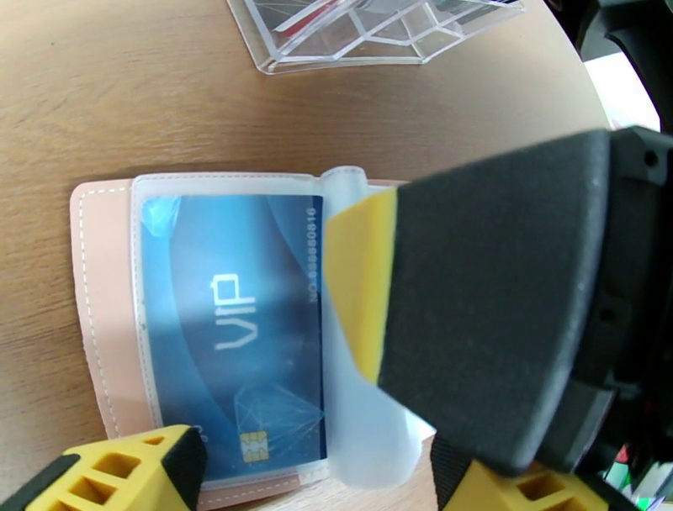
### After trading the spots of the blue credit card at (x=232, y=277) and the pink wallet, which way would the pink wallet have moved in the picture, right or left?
right

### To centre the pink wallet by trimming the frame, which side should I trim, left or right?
right

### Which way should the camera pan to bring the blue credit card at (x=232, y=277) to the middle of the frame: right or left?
left

